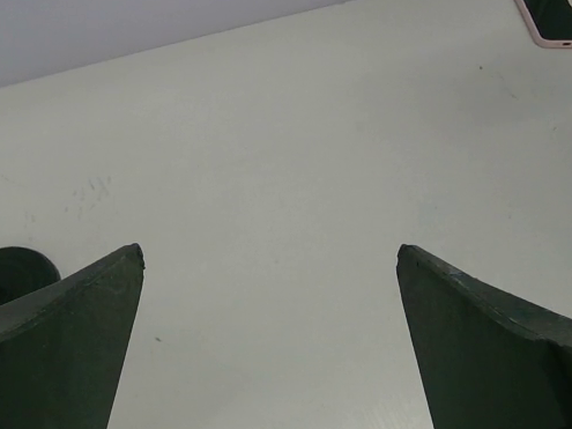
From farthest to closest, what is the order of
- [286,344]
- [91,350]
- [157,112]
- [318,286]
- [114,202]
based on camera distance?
[157,112] → [114,202] → [318,286] → [286,344] → [91,350]

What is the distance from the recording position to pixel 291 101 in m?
0.59

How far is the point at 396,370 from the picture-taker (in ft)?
1.32

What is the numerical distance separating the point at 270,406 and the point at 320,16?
22.25 inches

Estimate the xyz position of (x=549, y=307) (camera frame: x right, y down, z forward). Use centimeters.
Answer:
(25.0, 8.7, 43.5)

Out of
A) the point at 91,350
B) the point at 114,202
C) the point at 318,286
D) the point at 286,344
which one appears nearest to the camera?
the point at 91,350

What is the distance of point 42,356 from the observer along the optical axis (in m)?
0.09

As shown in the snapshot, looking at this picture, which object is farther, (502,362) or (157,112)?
(157,112)

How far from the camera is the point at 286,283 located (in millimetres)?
447

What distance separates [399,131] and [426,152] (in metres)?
0.04

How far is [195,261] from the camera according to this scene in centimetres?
46.0

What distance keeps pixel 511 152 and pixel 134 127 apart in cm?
46.1

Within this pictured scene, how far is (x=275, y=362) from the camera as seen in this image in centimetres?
40.5

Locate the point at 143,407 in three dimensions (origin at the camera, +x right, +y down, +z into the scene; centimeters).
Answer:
(-12.0, 16.3, 38.3)

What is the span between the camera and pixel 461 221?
19.23 inches

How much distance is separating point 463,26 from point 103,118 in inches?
21.34

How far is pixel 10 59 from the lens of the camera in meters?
0.58

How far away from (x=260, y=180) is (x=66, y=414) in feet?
1.41

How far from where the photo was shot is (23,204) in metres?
0.50

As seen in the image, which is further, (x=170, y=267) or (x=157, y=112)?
(x=157, y=112)

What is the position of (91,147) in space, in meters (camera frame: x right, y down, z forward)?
(-0.238, -0.082, 0.545)

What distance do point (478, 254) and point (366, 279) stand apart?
4.73 inches

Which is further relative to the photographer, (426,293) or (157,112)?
(157,112)
